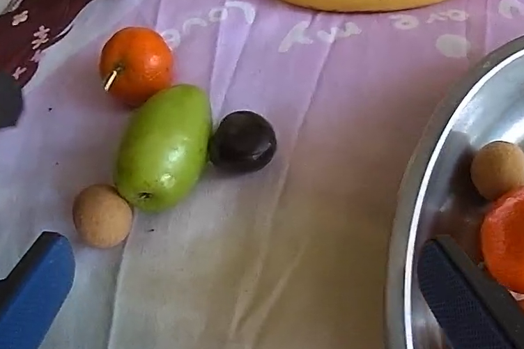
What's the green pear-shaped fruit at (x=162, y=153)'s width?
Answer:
3.5 centimeters
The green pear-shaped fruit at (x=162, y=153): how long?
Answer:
5.7 centimeters
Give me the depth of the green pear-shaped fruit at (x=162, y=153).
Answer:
16.3 centimeters
